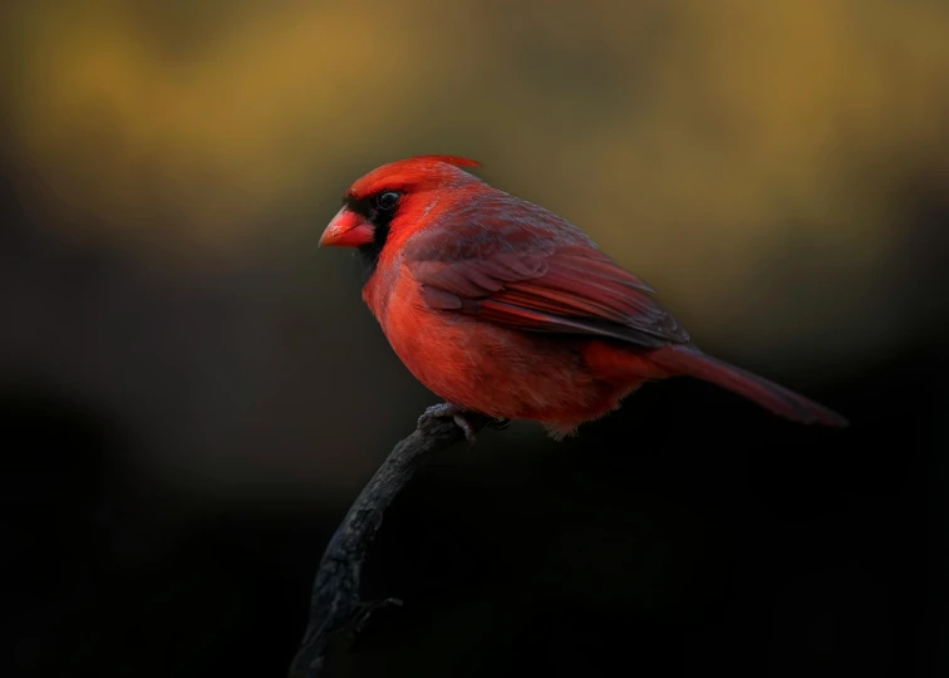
The distance of the red cardinal at (x=516, y=303) from point (x=564, y=350) is about 1.0 in.
A string stretched from point (x=500, y=259) to point (x=490, y=244) would measure 0.3 in.
The depth of the red cardinal at (x=516, y=303) is 21.6 in.
The depth of point (x=500, y=259) is 22.1 in.
From where the picture was taken, point (x=564, y=350) is about 21.3 in away.
Measured from the camera, point (x=537, y=300) is 21.4 in away.
The z-distance from the camera to point (x=490, y=244) is 22.3 in.
